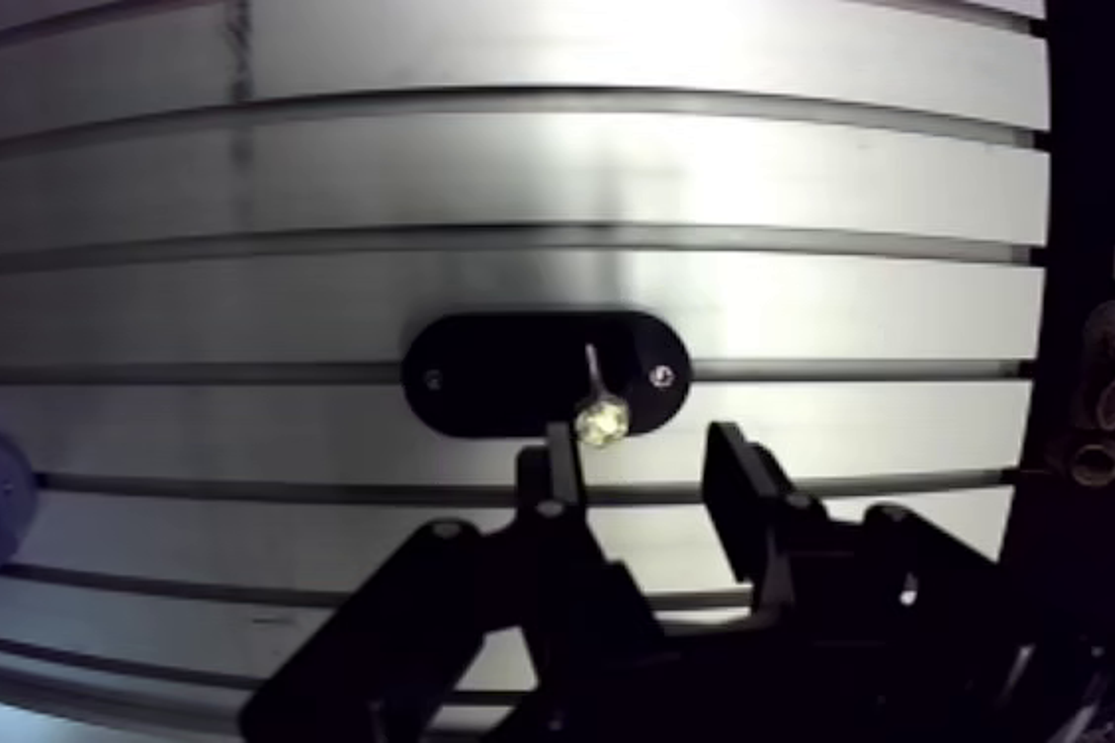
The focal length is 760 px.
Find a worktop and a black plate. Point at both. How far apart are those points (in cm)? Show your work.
Worktop: pixel (467, 176), depth: about 26.3 cm
Black plate: pixel (467, 376), depth: about 27.1 cm
Difference across the image: about 7.1 cm
Depth difference = 27.1 - 26.3 = 0.8 cm
Straight-line distance = sqrt(difference across the image^2 + depth difference^2) = sqrt(7.1^2 + 0.8^2) = 7.1 cm
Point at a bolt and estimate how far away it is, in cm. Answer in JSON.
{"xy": [598, 412], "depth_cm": 22.6}
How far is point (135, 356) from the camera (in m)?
0.28
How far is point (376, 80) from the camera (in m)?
0.25
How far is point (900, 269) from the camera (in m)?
0.27
